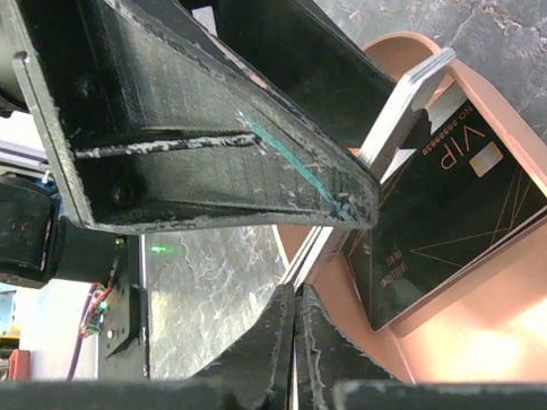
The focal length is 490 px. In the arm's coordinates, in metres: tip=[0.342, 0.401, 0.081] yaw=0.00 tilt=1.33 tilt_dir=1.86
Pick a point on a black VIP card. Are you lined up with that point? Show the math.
Black VIP card: at (463, 198)
Going straight down, the gripper lands at: (431, 316)
Error right in the picture ≈ 0.028 m
Error up in the picture ≈ 0.038 m
Picture right, in the arm's axes = (cos(yaw), sin(yaw)) = (cos(0.00), sin(0.00)) = (1.000, 0.000)
Picture up, in the arm's axes = (-sin(yaw), cos(yaw)) = (0.000, 1.000)
Move = error right × picture right + error up × picture up = 0.028 × (1.000, 0.000) + 0.038 × (0.000, 1.000) = (0.028, 0.038) m
New position = tip + move = (0.342, 0.401) + (0.028, 0.038) = (0.370, 0.439) m
Length of the move = √(0.028² + 0.038²) = 0.047 m
Lined up (within 0.02 m)? 0.047 ≥ 0.02, so no
